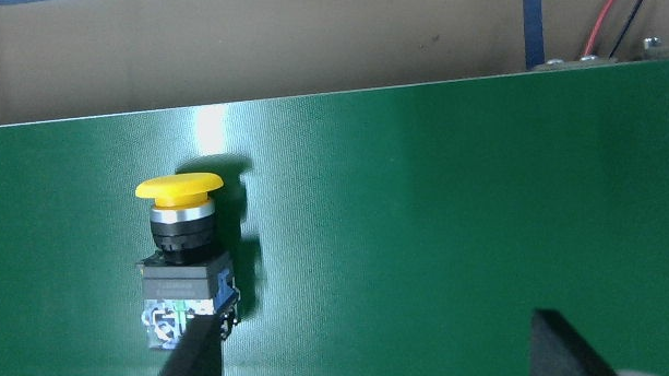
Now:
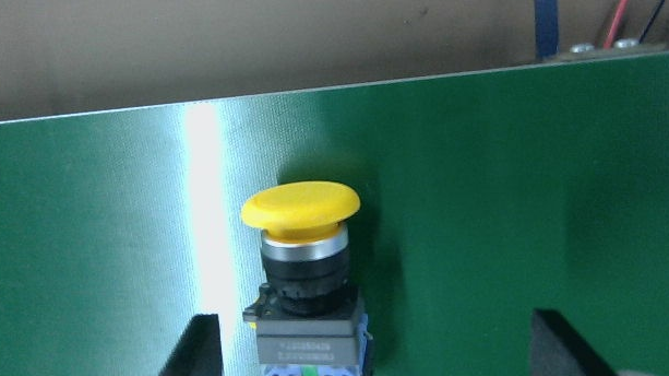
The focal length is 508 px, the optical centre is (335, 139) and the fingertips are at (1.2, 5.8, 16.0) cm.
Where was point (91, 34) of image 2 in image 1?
[166, 53]
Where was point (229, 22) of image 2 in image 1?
[279, 45]
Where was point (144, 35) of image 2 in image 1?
[210, 55]
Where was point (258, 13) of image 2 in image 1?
[302, 38]
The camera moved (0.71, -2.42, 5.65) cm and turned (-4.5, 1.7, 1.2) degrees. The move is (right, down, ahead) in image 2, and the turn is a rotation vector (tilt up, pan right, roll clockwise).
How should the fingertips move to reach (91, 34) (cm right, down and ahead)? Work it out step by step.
Same point in image 1: (166, 53)
Lens distortion: small
With the camera's turn undone = (166, 53) rotated by (4.5, -1.7, -1.2) degrees = (144, 14)
Disparity in x = 144 − 91 = 53 px
Pixels from centre = 144 − 335 = -191 px
Depth = (focal length × move right − pixels from centre × move ahead) ÷ disparity = (508 × 0.71 − (-191) × 5.65) ÷ 53 = (360.68 − (-1079.15)) ÷ 53 = 1439.83 ÷ 53 = 27.2 cm
Right of the camera = (x − centre x) × depth ÷ focal length = (91 − 335) × 27.2 ÷ 508 = -13.1 cm
Down from the camera = (y − centre y) × depth ÷ focal length = (34 − 139) × 27.2 ÷ 508 = -5.6 cm
From the fingertips = (right, down, depth) − fingertips = (-13.1, -5.6, 27.2) − (1.2, 5.8, 16.0) = (-14.3, -11.4, 11.2) cm
Would closing now pinch that exact spot? no
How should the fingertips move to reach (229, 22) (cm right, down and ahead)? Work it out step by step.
Same point in image 1: (279, 45)
Lens distortion: small
With the camera's turn undone = (279, 45) rotated by (4.5, -1.7, -1.2) degrees = (260, 4)
Disparity in x = 260 − 229 = 31 px
Pixels from centre = 260 − 335 = -75 px
Depth = (focal length × move right − pixels from centre × move ahead) ÷ disparity = (508 × 0.71 − (-75) × 5.65) ÷ 31 = (360.68 − (-423.75)) ÷ 31 = 784.43 ÷ 31 = 25.3 cm
Right of the camera = (x − centre x) × depth ÷ focal length = (229 − 335) × 25.3 ÷ 508 = -5.3 cm
Down from the camera = (y − centre y) × depth ÷ focal length = (22 − 139) × 25.3 ÷ 508 = -5.8 cm
From the fingertips = (right, down, depth) − fingertips = (-5.3, -5.8, 25.3) − (1.2, 5.8, 16.0) = (-6.5, -11.6, 9.3) cm
Would closing now pinch that exact spot? no
